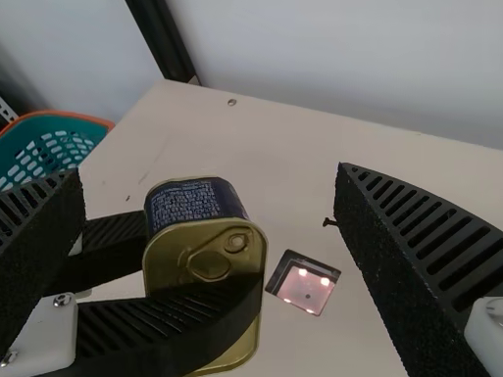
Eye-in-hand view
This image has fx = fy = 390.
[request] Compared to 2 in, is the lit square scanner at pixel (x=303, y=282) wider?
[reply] Yes.
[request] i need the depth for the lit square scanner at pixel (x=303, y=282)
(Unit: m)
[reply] 0.386
